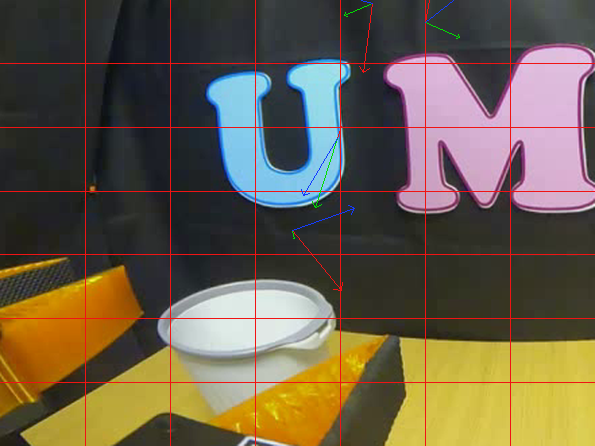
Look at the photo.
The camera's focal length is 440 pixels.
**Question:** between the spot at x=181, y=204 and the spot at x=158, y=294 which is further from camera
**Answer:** spot at x=158, y=294

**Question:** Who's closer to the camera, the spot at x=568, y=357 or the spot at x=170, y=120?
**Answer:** spot at x=568, y=357

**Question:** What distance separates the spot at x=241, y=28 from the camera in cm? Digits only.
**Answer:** 57.1

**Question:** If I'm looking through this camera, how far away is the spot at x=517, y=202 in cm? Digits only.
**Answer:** 42.8

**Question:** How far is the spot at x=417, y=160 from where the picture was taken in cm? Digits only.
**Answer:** 47.8

